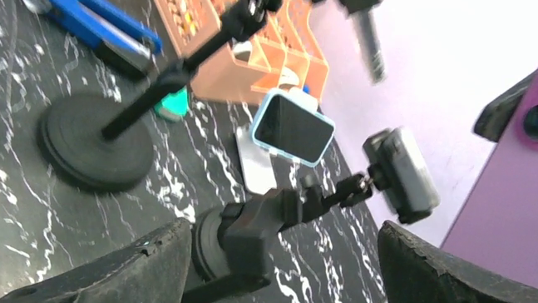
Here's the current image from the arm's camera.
What gripper opening do I need for the phone @ x=291, y=129, in cm? Round it.
10 cm
I need to know which is nearer the camera, the phone @ x=291, y=129 or the blue stapler.
The blue stapler, it seems.
What is the true 3D distance from the blue stapler @ x=125, y=43 to the phone @ x=291, y=129, in cm? Round it.
~23 cm
